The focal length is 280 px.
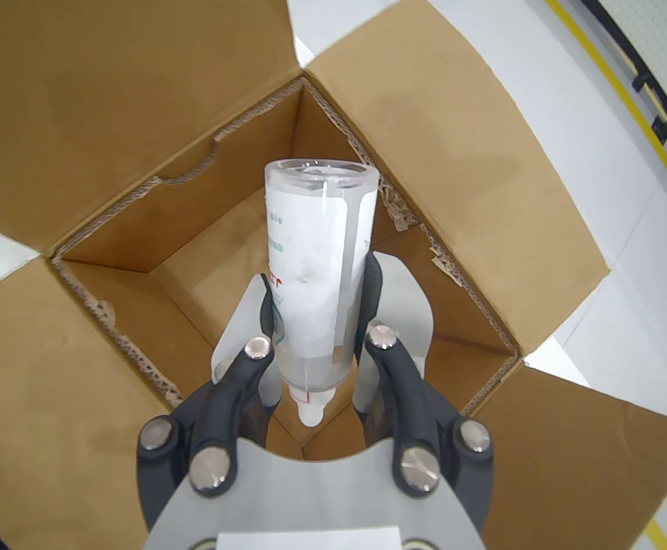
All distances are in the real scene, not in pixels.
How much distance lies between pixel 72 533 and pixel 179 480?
18.4 cm

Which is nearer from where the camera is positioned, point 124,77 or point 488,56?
point 124,77

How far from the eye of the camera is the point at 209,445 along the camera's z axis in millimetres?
60

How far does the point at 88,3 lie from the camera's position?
0.308ft

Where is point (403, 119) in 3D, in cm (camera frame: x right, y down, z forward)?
(5.4, -11.9, 21.3)

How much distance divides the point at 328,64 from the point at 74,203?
198mm

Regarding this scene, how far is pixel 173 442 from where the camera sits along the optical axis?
66mm

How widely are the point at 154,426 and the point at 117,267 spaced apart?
0.238 m

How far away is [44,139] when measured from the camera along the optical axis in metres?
0.118

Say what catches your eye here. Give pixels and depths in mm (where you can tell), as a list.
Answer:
- clear plastic bottle [318,231]
- cardboard box [109,71]: 118 mm

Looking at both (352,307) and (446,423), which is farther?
(352,307)

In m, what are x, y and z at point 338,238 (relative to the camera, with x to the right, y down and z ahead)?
(0.001, -0.011, 0.091)

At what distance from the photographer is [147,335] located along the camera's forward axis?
21.6 cm

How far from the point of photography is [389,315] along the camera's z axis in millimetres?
95

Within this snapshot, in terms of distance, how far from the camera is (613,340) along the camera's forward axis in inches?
53.10

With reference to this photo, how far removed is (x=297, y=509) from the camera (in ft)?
0.171

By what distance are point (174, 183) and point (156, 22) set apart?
110mm

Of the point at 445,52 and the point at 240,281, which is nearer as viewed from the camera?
the point at 445,52
